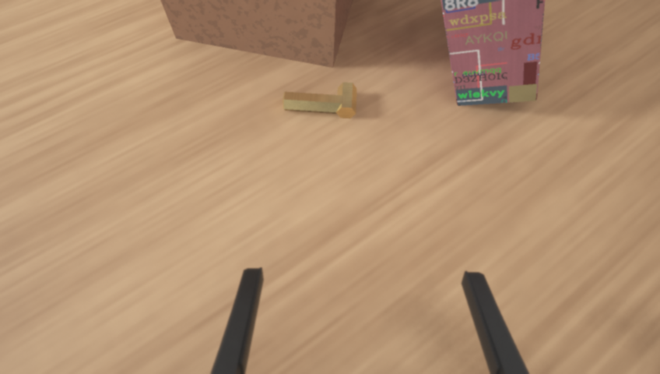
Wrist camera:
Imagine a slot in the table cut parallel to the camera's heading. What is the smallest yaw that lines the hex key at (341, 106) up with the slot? 89 degrees
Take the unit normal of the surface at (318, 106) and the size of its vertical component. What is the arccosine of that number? 60 degrees
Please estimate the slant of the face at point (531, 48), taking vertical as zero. 0 degrees
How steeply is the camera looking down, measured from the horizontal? 63 degrees
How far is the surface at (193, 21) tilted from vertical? 0 degrees
